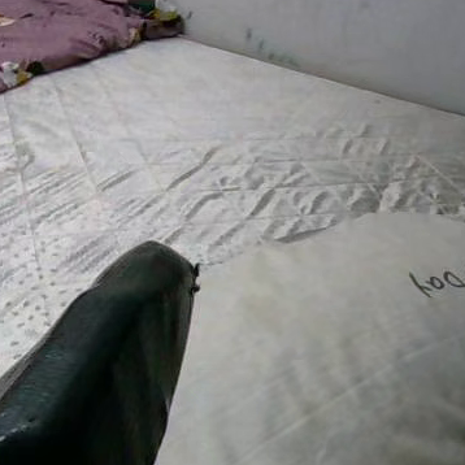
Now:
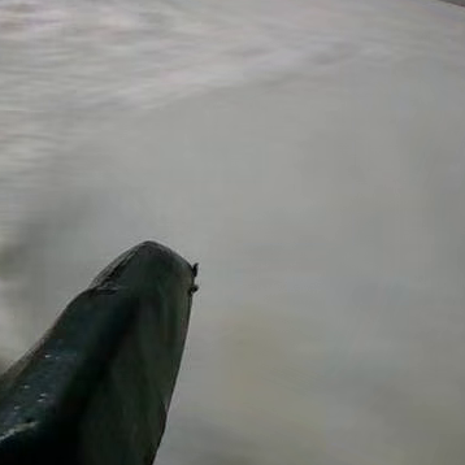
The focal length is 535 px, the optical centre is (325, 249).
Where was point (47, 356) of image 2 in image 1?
on the gripper
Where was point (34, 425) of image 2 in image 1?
on the gripper
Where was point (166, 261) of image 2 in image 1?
on the gripper
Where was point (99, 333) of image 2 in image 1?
on the gripper
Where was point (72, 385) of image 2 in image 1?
on the gripper
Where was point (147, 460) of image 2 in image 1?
on the gripper
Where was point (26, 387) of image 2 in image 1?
on the gripper
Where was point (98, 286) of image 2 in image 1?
on the gripper
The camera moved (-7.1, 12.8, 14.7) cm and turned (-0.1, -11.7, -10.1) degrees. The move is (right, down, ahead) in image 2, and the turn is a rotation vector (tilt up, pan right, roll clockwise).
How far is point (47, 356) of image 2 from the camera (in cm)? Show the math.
In image 1: it moves with the camera, so can't triangulate
Depth ~ 6.3 cm
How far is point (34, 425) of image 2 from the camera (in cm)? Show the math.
In image 1: it moves with the camera, so can't triangulate
Depth ~ 5.6 cm
